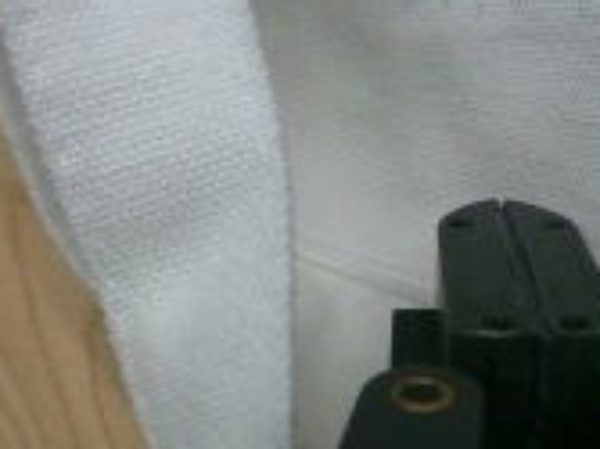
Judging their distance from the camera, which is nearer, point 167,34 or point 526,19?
point 167,34

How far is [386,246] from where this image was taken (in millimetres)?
121

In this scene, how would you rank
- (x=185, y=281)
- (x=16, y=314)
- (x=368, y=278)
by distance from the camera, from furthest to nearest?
(x=16, y=314)
(x=368, y=278)
(x=185, y=281)

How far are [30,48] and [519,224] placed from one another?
0.060 m

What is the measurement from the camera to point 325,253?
12.3 cm

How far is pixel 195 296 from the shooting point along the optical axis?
0.068 metres

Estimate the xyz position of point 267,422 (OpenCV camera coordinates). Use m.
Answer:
(-0.003, 0.018, 0.072)

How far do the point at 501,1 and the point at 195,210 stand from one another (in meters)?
0.071

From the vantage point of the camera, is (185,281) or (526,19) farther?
(526,19)

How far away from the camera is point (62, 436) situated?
0.381ft

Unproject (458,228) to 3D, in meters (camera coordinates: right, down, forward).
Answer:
(0.019, 0.000, 0.094)

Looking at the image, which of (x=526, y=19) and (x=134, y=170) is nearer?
(x=134, y=170)

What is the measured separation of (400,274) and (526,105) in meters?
0.034

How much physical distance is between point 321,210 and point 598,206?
43 millimetres

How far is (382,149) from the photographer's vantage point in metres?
0.127

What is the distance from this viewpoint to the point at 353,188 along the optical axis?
0.126 meters

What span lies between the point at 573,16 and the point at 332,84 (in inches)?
1.65

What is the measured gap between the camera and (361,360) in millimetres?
94

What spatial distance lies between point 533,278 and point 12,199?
0.308ft

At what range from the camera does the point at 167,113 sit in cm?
7.6

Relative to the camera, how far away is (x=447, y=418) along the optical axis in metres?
0.065

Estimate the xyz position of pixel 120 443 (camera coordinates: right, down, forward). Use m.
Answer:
(-0.024, 0.030, 0.114)

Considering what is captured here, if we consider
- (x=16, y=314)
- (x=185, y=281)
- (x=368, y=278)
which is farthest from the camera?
(x=16, y=314)
